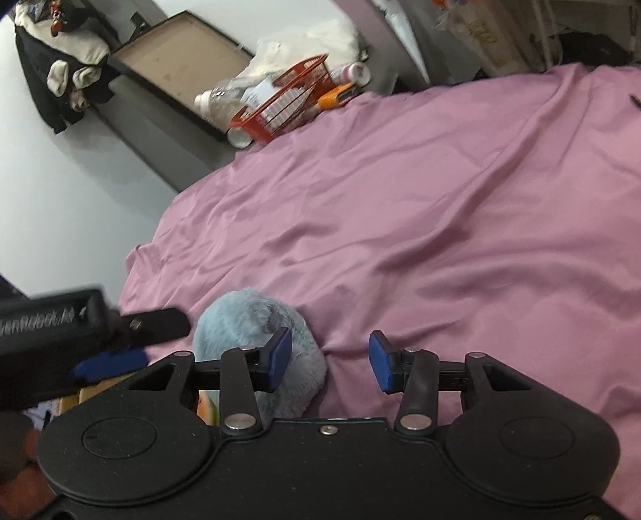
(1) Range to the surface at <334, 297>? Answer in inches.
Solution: Around 8 inches
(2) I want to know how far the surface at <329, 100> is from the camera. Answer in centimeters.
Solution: Around 43 centimeters
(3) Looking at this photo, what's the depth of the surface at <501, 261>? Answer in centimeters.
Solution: Around 16 centimeters
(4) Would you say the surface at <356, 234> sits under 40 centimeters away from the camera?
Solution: Yes
